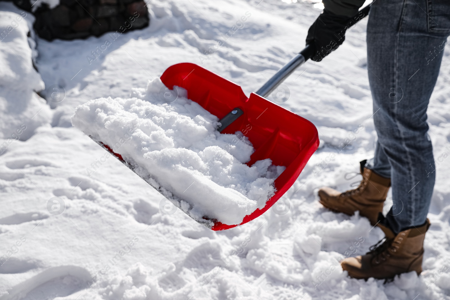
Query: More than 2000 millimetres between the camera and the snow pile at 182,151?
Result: no
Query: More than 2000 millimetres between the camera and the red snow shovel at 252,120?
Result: no
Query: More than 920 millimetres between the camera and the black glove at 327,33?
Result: yes
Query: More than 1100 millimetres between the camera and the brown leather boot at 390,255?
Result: yes
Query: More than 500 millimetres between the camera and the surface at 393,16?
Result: yes
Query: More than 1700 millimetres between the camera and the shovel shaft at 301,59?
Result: no
